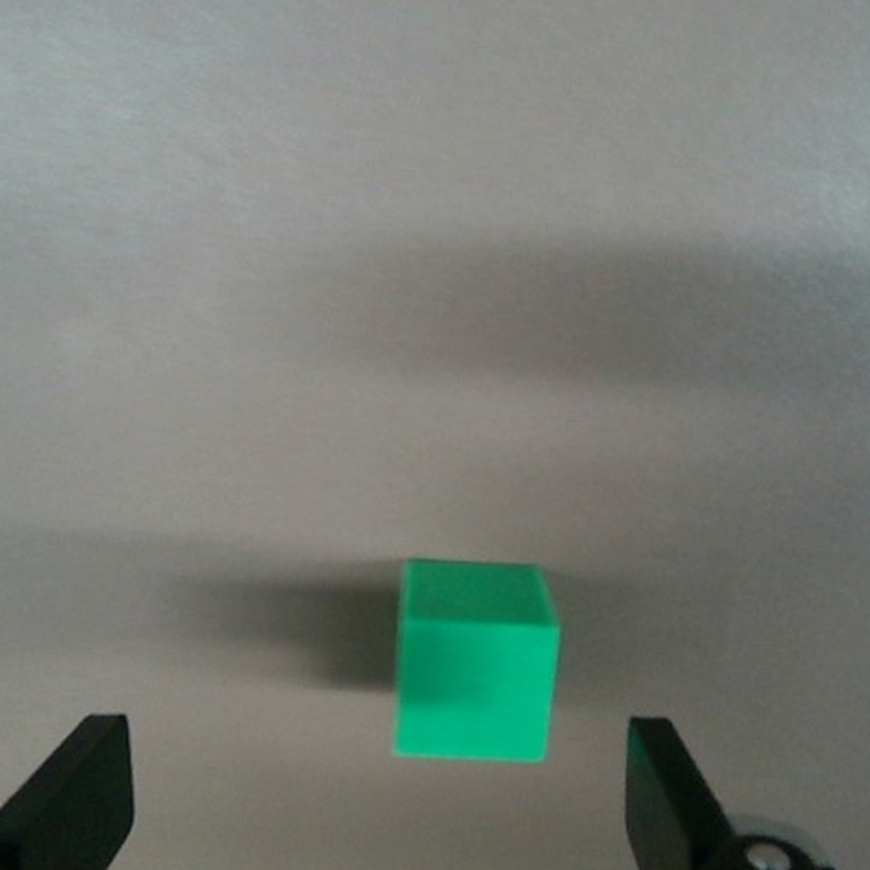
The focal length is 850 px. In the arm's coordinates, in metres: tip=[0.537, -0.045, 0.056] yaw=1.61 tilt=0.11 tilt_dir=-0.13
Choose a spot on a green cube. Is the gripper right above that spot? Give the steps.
Green cube: at (475, 660)
Spot straight below the gripper: (384, 739)
Error right in the picture ~ 0.019 m
Error up in the picture ~ 0.017 m
Picture right, in the arm's axes = (cos(yaw), sin(yaw)) = (cos(1.61), sin(1.61)) = (-0.039, 0.999)
Picture up, in the arm's axes = (-sin(yaw), cos(yaw)) = (-0.999, -0.039)
Move = error right * picture right + error up * picture up = 0.019 * (-0.039, 0.999) + 0.017 * (-0.999, -0.039) = (-0.018, 0.018) m
Target = tip + move = (0.537, -0.045) + (-0.018, 0.018) = (0.519, -0.027) m
Distance to move = sqrt((-0.018)**2 + 0.018**2) = 0.025 m
Lined up (within 0.02 m)? 0.025 >= 0.02, so no
